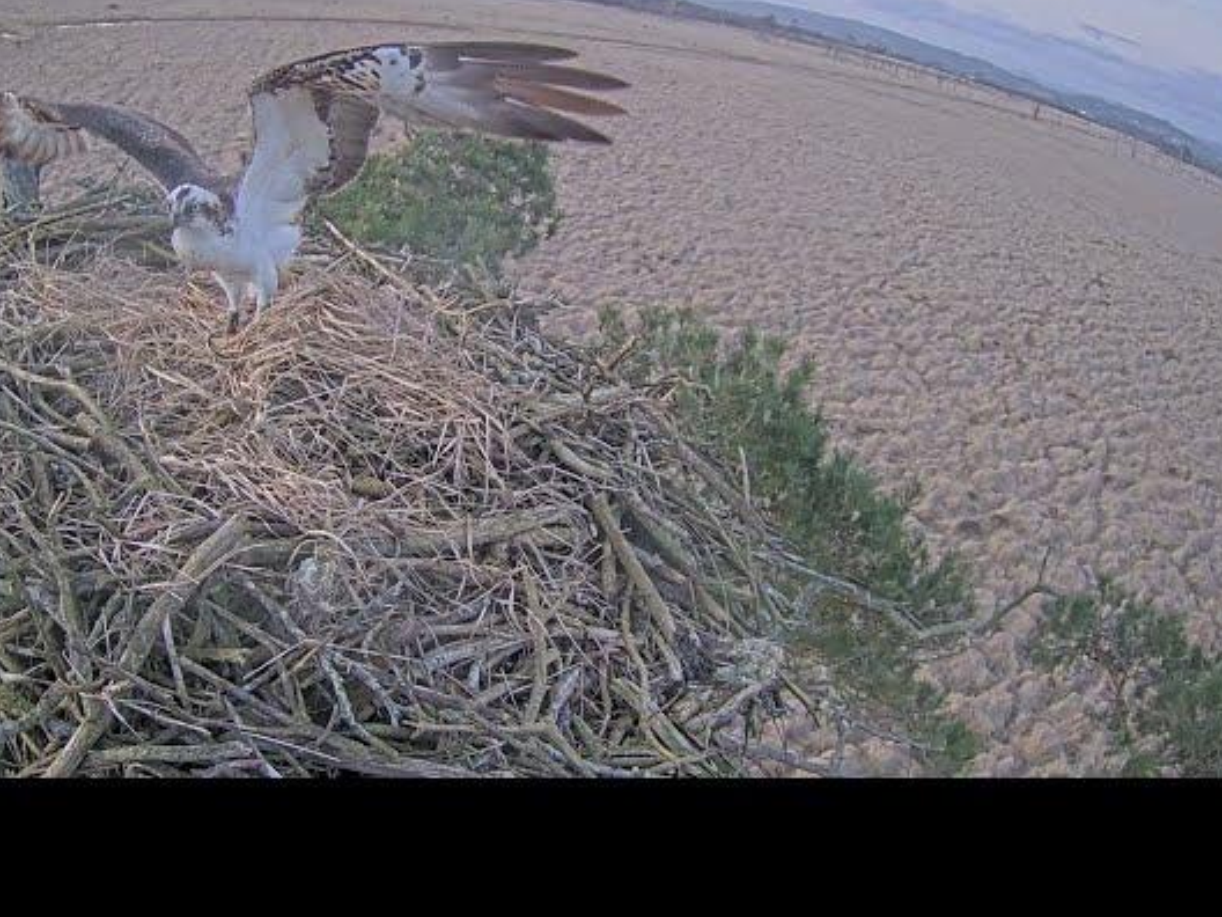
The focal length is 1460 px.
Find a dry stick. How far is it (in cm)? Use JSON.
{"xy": [149, 637], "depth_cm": 176.2}
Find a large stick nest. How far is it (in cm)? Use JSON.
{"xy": [306, 531], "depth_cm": 192.6}
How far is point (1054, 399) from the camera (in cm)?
243.6
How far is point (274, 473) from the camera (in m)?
1.989
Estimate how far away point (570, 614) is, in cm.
194.0
